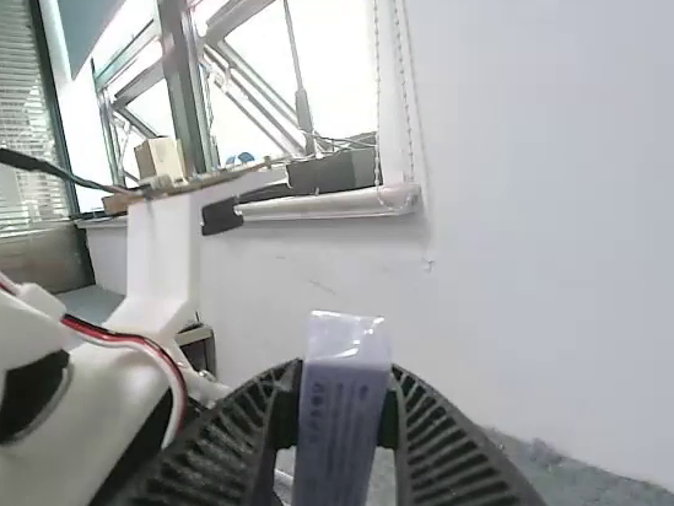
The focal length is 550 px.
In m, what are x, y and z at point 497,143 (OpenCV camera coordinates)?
(0.159, -0.109, 0.540)

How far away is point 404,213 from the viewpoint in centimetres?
66.1

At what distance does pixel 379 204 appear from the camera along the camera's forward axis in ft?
2.209

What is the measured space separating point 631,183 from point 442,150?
0.210m

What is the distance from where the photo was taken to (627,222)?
454 millimetres

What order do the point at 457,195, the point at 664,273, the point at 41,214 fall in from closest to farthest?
the point at 664,273 → the point at 457,195 → the point at 41,214

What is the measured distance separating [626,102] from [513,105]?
0.107 meters

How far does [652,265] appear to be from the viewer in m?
0.446

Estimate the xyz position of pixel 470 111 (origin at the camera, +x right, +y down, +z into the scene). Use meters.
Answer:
(0.136, -0.144, 0.559)

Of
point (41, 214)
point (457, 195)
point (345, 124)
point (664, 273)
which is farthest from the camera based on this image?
point (41, 214)

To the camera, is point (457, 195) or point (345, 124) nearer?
point (457, 195)

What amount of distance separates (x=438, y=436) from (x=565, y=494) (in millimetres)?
507

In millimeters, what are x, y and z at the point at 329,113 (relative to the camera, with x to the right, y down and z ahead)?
(-12, -225, 901)

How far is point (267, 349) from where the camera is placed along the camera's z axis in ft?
3.445

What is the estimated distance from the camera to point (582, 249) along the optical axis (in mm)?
493

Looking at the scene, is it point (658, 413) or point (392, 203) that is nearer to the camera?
point (658, 413)

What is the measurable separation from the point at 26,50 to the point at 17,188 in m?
0.526

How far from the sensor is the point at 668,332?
45.1 cm

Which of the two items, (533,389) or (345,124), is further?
(345,124)

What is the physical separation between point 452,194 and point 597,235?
170 millimetres

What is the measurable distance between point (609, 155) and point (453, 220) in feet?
0.629

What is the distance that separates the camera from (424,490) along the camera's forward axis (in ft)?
0.285

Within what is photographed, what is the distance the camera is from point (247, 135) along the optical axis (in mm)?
1156
